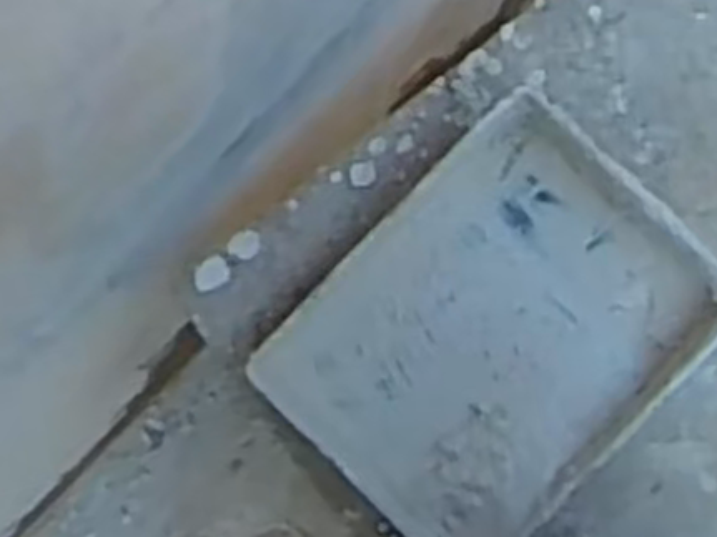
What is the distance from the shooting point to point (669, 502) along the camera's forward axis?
1.145 metres

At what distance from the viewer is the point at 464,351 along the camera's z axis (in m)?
1.145

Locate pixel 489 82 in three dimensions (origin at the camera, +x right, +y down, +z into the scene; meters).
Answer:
(0.124, -0.176, 1.186)

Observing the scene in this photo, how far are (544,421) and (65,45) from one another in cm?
55.7

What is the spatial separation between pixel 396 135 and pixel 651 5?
0.893 ft

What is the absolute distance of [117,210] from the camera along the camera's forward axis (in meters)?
1.054

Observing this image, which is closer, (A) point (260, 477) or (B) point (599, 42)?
(B) point (599, 42)

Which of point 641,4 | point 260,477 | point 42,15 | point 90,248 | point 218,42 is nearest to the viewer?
point 42,15

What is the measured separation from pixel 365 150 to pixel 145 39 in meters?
0.359

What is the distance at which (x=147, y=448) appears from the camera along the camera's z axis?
1.701 metres

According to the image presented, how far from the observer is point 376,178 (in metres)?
1.178

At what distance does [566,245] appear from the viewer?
1.168 m

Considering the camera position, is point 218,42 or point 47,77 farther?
point 218,42

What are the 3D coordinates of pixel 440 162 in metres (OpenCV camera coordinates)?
(0.074, -0.097, 1.145)

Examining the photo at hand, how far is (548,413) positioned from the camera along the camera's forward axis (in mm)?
1139

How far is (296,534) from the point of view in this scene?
66.79 inches

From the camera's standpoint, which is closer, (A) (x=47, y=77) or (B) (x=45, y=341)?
(A) (x=47, y=77)

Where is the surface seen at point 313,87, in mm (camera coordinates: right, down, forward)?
(-44, -177, 1234)

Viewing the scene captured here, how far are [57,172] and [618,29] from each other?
0.557m

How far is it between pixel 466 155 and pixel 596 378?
23.5cm

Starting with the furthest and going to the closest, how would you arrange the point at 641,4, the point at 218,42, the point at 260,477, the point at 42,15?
the point at 260,477 → the point at 641,4 → the point at 218,42 → the point at 42,15

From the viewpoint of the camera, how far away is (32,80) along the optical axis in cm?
80.4

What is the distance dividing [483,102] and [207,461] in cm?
73.9
